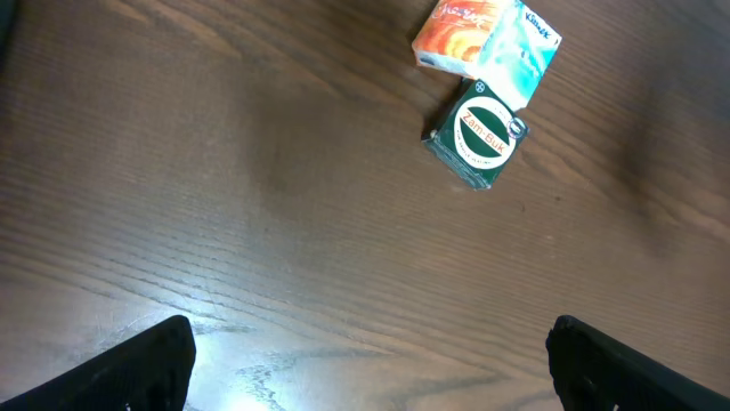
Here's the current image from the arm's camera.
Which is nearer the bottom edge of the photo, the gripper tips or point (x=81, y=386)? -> point (x=81, y=386)
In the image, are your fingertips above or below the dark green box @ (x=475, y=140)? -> below
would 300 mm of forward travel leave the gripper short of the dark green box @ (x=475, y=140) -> nope
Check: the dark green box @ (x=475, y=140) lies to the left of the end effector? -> nope
